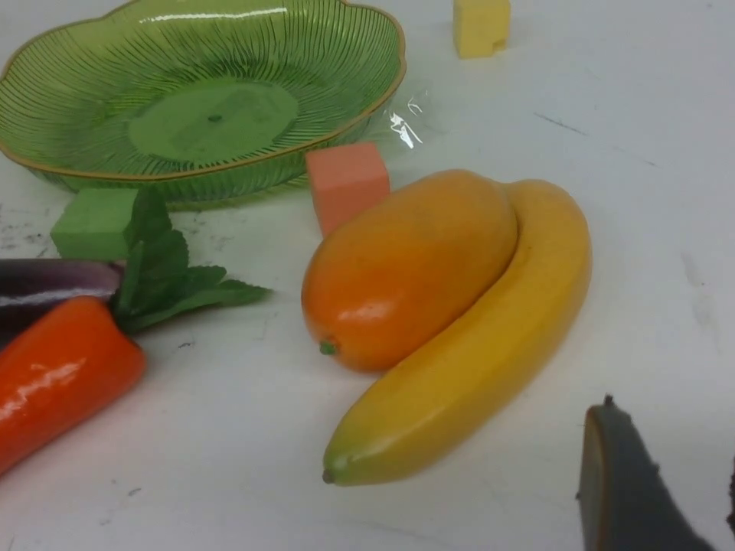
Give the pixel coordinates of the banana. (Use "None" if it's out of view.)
(475, 345)
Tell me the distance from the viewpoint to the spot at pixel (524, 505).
23.0 centimeters.
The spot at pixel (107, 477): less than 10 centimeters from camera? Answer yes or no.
No.
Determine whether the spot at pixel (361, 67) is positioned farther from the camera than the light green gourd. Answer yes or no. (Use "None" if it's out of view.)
None
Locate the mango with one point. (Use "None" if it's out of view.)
(406, 267)
